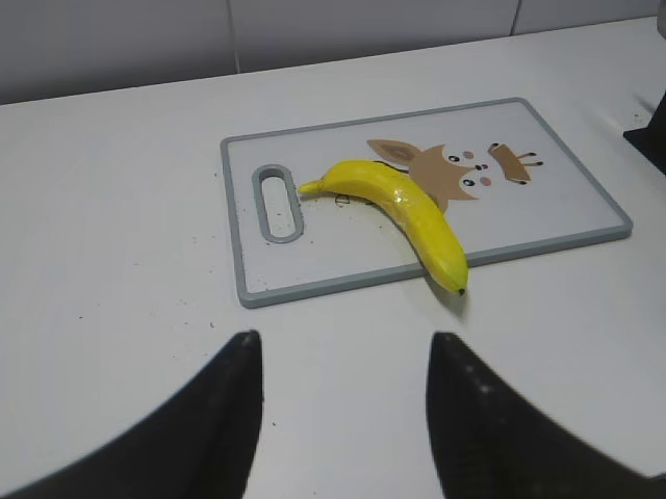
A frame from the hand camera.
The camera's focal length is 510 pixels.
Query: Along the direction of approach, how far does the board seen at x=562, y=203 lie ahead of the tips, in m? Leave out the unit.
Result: 0.383
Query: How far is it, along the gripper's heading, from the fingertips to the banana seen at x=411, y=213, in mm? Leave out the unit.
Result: 327
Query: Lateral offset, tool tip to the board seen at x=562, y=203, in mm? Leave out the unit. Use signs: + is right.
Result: 219
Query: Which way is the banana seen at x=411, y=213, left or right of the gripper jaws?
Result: right
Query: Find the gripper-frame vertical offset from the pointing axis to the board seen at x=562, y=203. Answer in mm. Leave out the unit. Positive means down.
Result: 79
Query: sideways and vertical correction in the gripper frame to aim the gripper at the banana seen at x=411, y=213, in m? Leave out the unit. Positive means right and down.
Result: 0.064, 0.071
